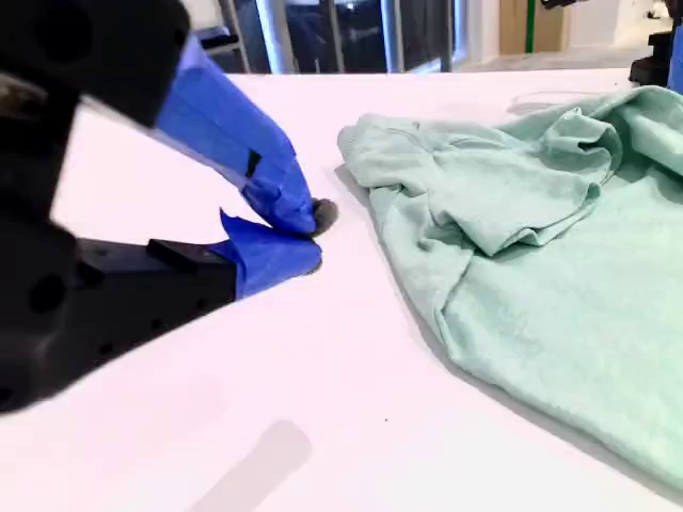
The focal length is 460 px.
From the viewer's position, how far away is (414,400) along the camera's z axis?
148 mm

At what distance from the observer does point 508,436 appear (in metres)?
0.133

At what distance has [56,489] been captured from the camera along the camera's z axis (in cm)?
13.5

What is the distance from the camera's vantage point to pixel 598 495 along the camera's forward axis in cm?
11.6

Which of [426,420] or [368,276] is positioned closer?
[426,420]

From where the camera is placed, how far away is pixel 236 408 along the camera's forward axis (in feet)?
0.506

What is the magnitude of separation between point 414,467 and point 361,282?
3.97 inches

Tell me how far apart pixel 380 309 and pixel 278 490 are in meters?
0.085

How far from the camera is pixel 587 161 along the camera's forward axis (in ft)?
0.823

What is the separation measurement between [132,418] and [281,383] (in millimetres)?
49

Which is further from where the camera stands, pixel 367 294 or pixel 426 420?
pixel 367 294

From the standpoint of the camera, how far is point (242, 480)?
13.0cm

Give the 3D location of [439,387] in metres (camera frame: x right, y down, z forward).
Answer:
(0.024, 0.051, 0.152)

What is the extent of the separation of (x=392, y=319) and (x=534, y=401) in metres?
0.065

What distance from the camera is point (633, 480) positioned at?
11.8 centimetres

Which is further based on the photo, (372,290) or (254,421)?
(372,290)

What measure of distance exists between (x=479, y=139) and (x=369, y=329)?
0.523 ft

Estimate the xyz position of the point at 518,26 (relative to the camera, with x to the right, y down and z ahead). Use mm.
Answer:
(795, -1276, 2450)

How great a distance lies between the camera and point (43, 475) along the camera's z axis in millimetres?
140

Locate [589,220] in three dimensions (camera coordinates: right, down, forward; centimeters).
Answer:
(10.4, -1.4, 21.5)

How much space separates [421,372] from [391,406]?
18mm
